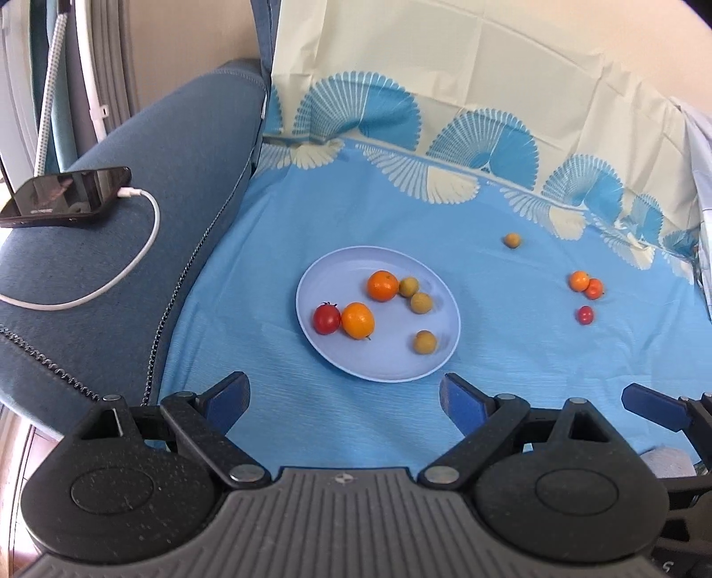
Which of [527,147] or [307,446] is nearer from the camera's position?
[307,446]

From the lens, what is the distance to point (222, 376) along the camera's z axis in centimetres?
30.5

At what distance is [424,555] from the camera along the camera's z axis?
39mm

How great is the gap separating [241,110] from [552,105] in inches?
25.04

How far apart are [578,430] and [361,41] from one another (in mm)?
662

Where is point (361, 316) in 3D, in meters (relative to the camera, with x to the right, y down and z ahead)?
(0.014, 0.020, 0.351)

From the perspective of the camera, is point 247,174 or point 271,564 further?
point 247,174

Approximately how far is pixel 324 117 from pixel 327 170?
0.12 metres

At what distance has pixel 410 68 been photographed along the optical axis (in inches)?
20.23

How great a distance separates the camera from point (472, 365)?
36.7cm

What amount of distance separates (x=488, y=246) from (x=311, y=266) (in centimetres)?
30.8

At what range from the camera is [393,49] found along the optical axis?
1.611 ft

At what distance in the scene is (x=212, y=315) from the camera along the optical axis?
1.121ft

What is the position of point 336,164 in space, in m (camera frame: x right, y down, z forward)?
(-0.022, -0.247, 0.579)

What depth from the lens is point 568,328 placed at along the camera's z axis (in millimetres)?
429

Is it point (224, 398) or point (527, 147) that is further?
point (527, 147)

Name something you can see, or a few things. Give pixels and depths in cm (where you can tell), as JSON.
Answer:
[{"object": "round orange fruit", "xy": [382, 286], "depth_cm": 38.9}, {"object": "red tomato", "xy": [326, 318], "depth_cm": 35.1}, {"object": "phone", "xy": [67, 195]}, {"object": "orange tomato", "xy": [357, 320], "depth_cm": 35.0}, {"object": "pale blue plate", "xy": [383, 362], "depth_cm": 35.1}]

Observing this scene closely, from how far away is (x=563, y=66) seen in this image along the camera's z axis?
0.46 m
